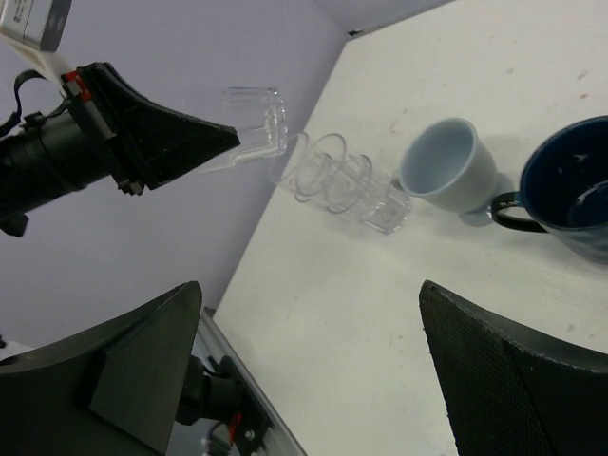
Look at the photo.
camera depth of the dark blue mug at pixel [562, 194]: 313 mm
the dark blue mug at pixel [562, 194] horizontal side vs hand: Right
